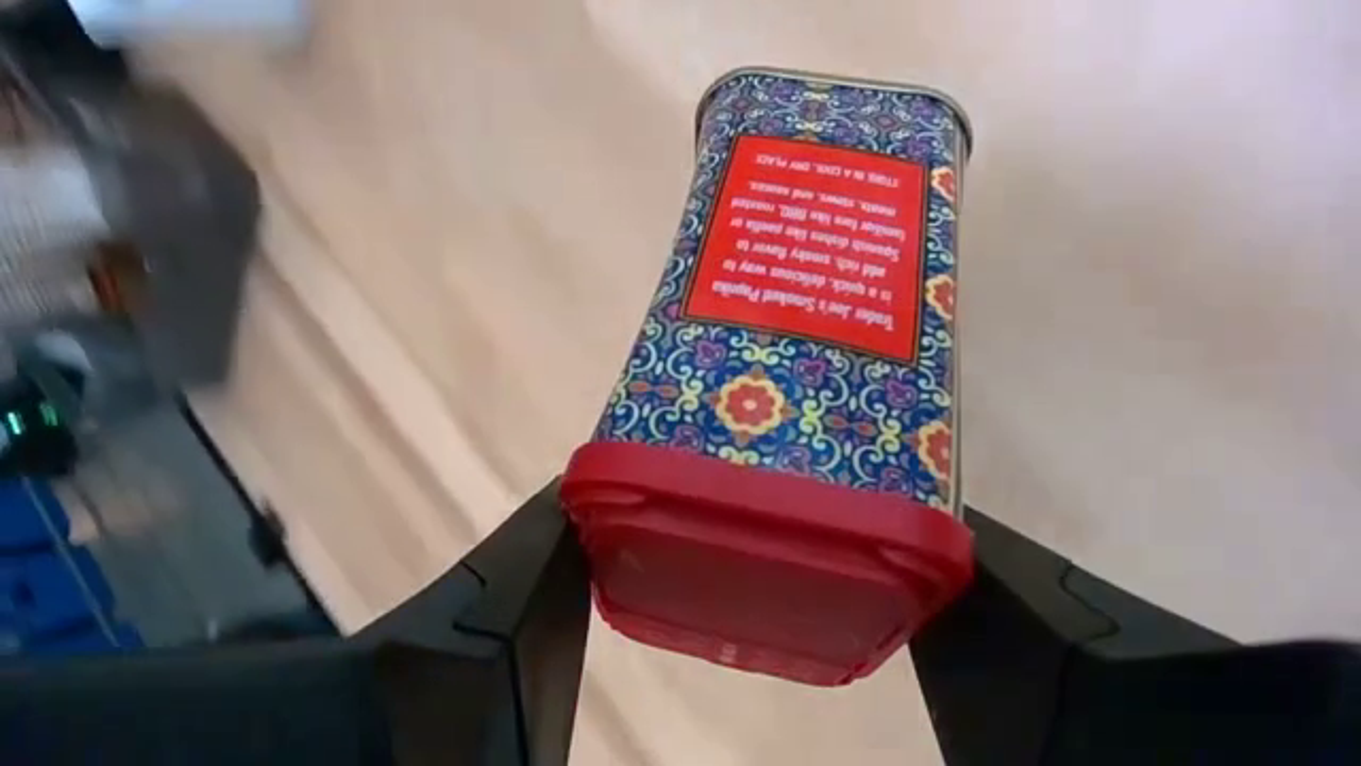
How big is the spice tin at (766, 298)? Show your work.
Physical span ≈ 8.9 cm
Opposite edges: (766, 71), (766, 671)
Span in the image = 671 - 71 = 600 px
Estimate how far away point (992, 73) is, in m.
0.191
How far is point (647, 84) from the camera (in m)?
0.249
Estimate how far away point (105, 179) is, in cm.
35.7
